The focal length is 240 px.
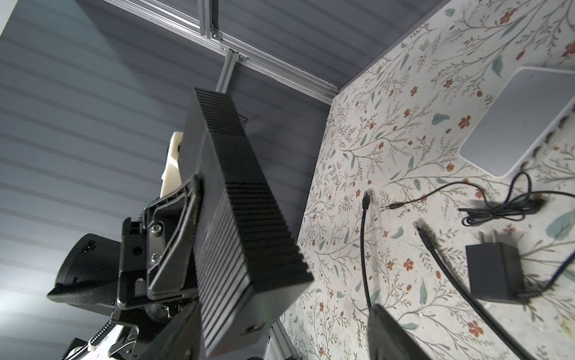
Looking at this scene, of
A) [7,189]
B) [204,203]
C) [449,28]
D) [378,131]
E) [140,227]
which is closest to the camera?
[204,203]

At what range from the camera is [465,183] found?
0.989 ft

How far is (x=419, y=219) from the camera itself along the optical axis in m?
0.35

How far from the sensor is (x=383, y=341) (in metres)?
0.07

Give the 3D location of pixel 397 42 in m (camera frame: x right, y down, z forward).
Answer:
(0.258, -0.303, 0.562)

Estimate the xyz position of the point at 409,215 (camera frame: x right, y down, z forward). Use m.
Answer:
(0.189, 0.052, 0.372)

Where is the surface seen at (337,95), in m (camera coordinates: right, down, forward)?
(0.177, -0.286, 0.859)

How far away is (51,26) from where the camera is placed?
63.8cm

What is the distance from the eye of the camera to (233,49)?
761 millimetres

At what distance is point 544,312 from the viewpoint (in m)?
0.21

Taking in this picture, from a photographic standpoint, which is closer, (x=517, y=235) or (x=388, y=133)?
(x=517, y=235)

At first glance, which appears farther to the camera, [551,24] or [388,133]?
[388,133]

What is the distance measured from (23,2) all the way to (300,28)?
74.4 cm

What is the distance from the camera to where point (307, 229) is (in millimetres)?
730

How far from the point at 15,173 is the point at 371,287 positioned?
88.4 cm

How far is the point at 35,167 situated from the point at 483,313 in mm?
948

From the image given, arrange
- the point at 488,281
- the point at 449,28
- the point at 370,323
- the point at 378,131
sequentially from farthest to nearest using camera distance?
the point at 378,131, the point at 449,28, the point at 488,281, the point at 370,323

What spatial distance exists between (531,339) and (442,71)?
13.75 inches

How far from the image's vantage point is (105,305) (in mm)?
223

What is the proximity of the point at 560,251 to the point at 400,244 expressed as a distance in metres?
0.18

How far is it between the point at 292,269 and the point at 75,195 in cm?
79.0

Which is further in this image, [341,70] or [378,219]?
[341,70]

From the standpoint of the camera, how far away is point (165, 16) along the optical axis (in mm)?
705
